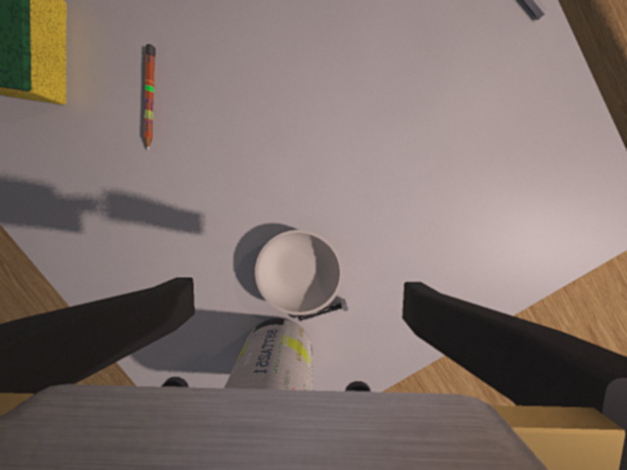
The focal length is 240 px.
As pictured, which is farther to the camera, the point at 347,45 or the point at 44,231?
the point at 44,231

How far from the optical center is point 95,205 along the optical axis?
25.3 centimetres

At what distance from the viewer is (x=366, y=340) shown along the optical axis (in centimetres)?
27.5

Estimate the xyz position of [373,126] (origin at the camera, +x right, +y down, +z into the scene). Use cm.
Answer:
(6.0, -10.8, 24.3)

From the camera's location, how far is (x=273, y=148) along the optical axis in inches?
9.66

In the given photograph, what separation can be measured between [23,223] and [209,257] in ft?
0.65

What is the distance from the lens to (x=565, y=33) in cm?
23.1

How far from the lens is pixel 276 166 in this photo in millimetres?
248

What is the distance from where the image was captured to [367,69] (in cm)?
23.5

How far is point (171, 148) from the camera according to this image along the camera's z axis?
0.804 feet

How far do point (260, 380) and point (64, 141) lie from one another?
11.76 inches

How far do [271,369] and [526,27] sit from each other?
0.38 metres

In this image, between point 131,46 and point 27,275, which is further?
point 27,275

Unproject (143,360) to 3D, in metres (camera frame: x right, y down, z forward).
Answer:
(-0.194, 0.144, 0.278)

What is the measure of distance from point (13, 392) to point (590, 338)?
147.5 centimetres

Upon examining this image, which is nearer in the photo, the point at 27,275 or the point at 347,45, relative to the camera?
the point at 347,45

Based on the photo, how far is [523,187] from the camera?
9.90 inches
